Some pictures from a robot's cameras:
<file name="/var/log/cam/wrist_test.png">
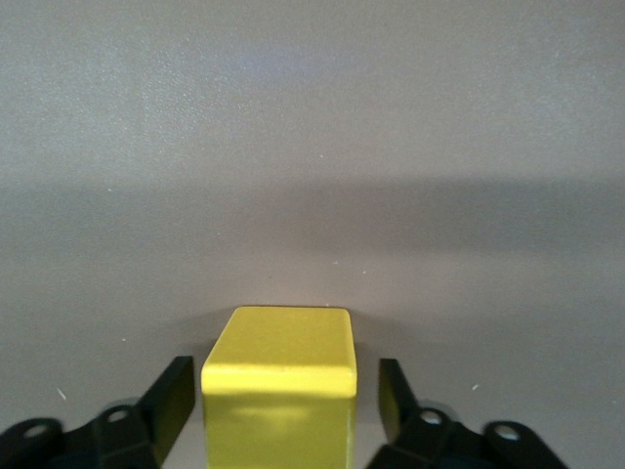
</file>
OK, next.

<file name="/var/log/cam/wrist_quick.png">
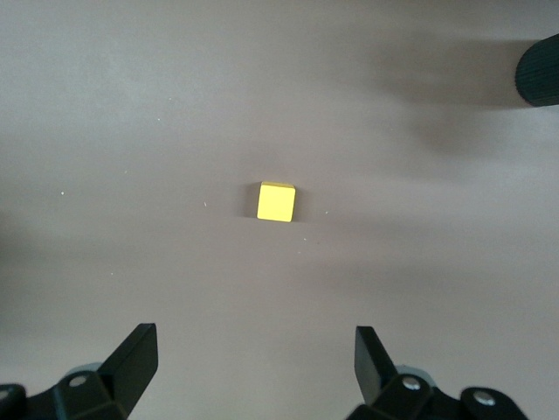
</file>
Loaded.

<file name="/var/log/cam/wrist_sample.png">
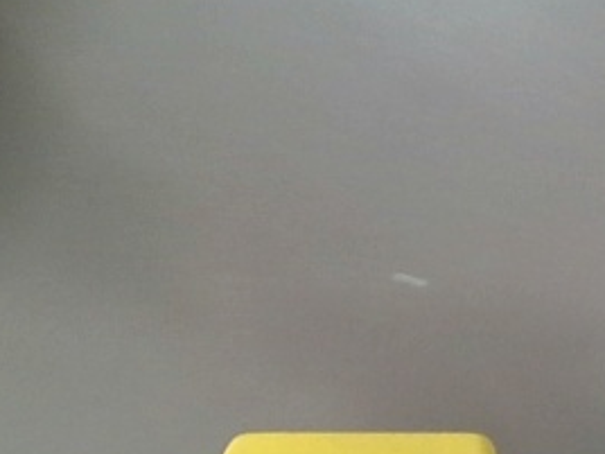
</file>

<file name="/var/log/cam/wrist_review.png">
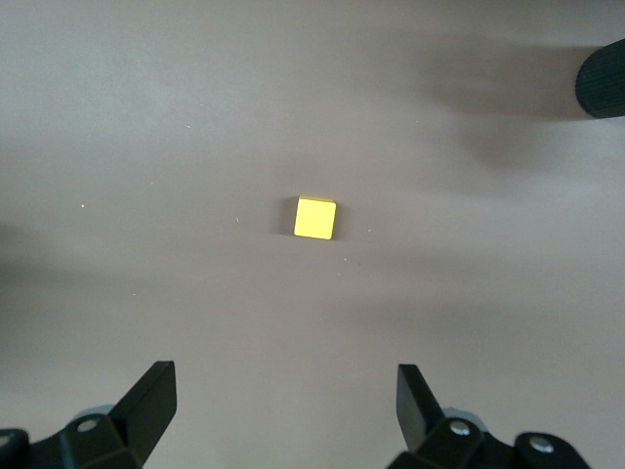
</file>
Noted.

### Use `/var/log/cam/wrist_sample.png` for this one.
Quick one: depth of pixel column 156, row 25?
36 cm.

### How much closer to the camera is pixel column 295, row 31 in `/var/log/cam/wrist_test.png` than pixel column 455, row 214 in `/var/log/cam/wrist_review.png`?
42 cm.

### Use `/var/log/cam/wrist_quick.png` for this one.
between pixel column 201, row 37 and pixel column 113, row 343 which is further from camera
Pixel column 113, row 343.

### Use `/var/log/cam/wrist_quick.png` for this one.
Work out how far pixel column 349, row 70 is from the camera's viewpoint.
50 cm.

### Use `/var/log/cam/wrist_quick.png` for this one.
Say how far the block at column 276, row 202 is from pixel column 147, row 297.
28 cm.

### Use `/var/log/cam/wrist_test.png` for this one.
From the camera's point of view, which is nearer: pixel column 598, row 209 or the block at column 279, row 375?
The block at column 279, row 375.

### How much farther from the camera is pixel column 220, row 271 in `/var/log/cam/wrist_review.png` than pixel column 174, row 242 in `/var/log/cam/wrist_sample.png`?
19 cm.

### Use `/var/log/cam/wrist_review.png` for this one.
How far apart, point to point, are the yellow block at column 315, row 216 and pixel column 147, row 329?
32 cm.

